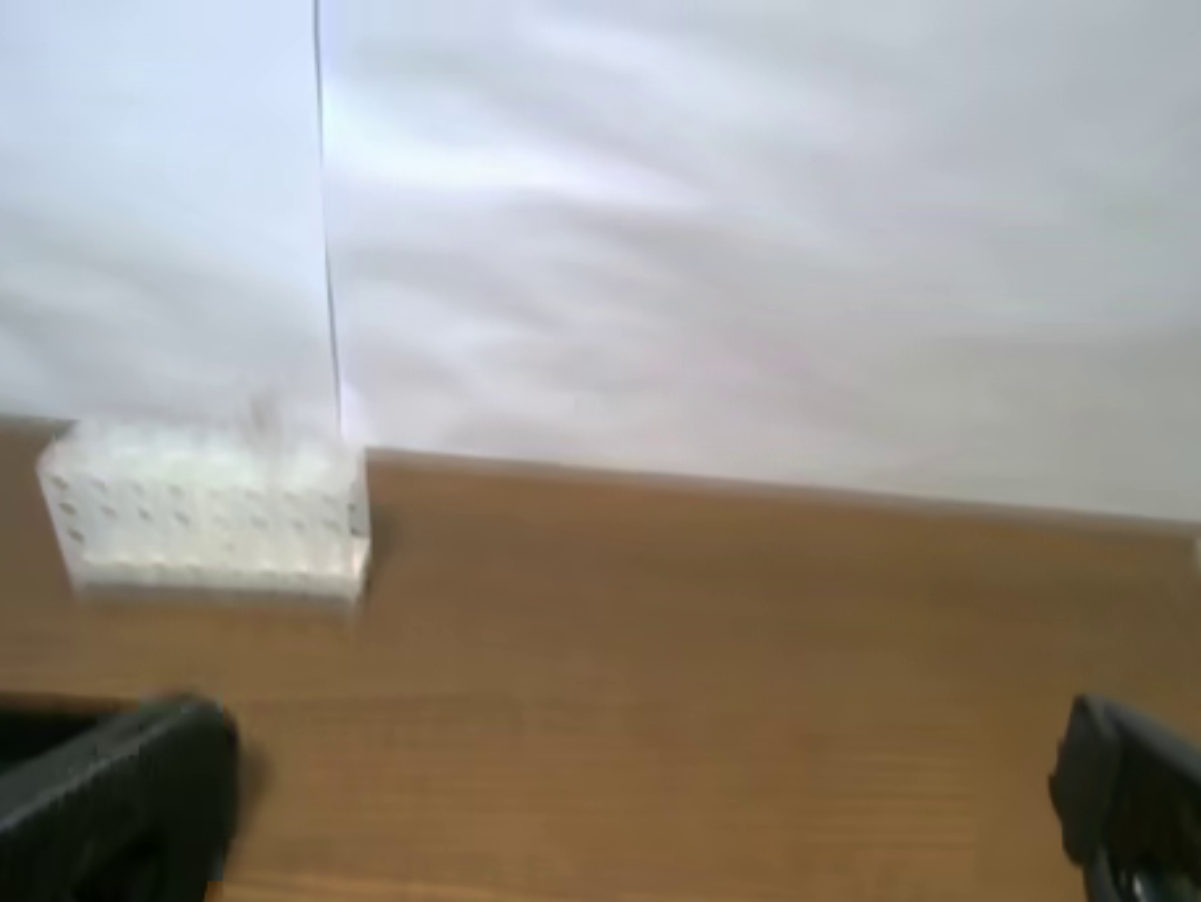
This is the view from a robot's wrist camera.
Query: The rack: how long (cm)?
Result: 18.9
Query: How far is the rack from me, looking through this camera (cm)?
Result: 51.8
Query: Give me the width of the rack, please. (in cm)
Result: 10.7
